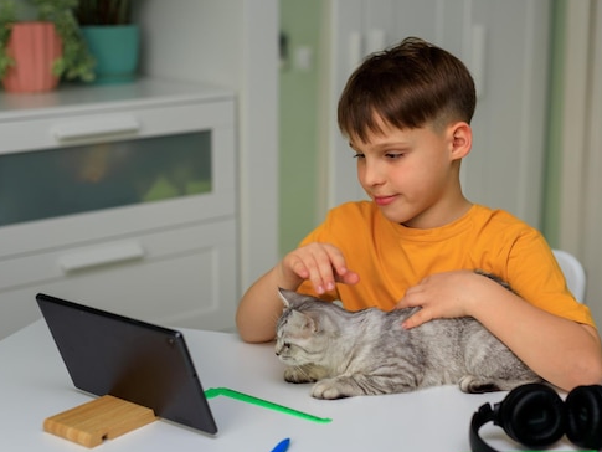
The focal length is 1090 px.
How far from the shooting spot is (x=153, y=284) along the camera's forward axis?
104 inches

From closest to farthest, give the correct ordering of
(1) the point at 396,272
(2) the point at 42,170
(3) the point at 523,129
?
(1) the point at 396,272, (2) the point at 42,170, (3) the point at 523,129

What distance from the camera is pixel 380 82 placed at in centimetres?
149

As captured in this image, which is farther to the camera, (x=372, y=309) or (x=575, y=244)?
(x=575, y=244)

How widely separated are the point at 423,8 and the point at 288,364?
1.70 m

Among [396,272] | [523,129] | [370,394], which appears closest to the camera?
[370,394]

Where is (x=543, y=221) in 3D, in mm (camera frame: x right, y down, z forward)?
(735, -13, 3312)

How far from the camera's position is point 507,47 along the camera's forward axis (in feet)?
10.1

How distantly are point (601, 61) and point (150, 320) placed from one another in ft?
4.79

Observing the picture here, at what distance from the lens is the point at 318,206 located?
2812mm

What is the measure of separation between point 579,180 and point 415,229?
1682mm

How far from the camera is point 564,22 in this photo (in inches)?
124

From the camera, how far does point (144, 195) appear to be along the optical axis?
2.62m

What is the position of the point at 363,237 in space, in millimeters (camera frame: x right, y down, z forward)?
(94, 18, 1657)

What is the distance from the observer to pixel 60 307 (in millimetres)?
1297

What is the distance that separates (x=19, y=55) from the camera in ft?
8.52

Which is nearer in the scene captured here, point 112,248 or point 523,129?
point 112,248

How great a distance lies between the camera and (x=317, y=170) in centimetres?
279

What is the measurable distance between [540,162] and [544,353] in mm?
1958

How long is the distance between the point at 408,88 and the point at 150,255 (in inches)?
49.9

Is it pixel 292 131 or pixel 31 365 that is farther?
pixel 292 131

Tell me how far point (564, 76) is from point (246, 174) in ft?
3.49

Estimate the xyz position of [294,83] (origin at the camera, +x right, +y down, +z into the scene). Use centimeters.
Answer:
(-2, -35, 273)
